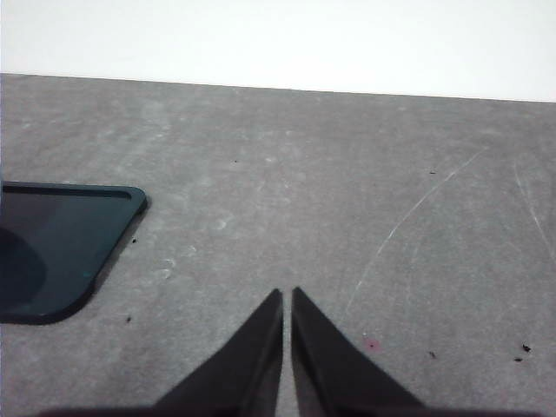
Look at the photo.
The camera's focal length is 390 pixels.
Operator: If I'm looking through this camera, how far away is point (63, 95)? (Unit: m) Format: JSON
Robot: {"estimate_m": 0.619}
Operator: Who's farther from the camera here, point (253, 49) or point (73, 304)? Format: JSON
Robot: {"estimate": "point (253, 49)"}
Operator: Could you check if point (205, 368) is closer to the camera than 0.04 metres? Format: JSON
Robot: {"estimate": false}
